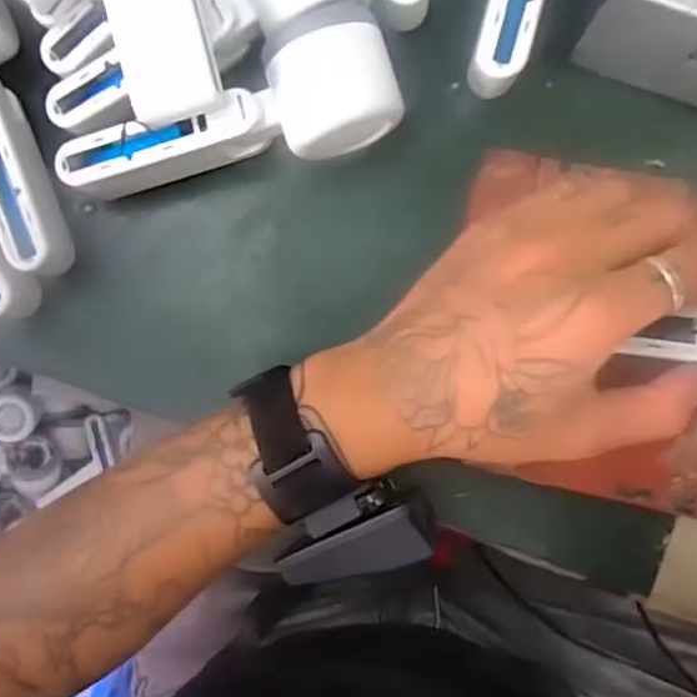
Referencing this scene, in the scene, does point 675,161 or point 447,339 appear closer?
point 447,339

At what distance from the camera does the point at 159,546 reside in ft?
0.962

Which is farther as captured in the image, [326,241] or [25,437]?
[25,437]

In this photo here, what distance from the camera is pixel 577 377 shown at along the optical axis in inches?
10.62

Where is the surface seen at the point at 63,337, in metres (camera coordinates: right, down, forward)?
(-0.152, -0.006, 0.378)

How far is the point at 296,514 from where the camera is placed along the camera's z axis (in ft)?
0.972

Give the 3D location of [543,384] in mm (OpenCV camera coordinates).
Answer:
(70, 13, 269)

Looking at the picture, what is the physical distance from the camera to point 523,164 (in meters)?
0.337

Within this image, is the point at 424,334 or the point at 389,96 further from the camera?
the point at 389,96

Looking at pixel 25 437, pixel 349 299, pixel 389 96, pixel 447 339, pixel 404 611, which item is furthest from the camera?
pixel 25 437

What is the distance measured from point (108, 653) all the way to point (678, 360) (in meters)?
0.260

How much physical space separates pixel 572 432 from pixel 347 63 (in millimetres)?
195

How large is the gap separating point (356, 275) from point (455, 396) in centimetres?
12.2

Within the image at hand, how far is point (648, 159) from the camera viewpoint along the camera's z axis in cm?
37.3

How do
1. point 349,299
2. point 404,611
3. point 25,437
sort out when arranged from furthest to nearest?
point 25,437, point 404,611, point 349,299

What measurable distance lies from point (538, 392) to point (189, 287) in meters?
0.197

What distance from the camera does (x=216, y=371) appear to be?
38.7cm

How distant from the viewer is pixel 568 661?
0.504 meters

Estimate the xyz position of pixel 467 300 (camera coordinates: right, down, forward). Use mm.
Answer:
(45, -19, 283)

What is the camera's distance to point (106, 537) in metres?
0.298

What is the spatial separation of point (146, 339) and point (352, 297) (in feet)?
0.367

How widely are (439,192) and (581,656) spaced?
0.331 meters

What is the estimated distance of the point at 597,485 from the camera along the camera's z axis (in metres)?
0.335
